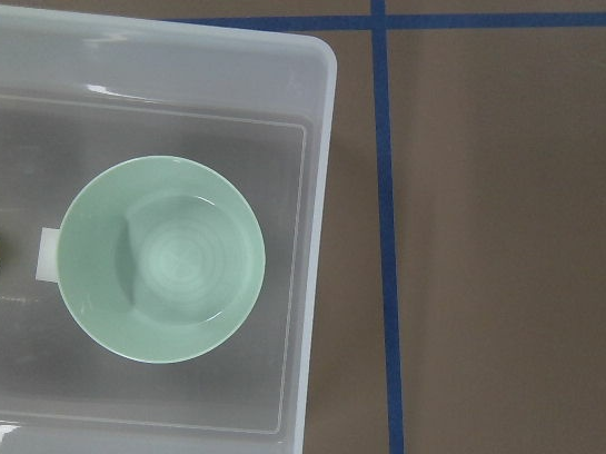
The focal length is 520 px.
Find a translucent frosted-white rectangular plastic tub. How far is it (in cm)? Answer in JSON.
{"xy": [99, 436], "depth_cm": 33.7}
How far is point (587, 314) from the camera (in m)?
0.358
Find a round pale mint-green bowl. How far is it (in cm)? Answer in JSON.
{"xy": [160, 256], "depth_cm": 34.4}
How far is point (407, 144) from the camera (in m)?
0.352
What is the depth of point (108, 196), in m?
0.314
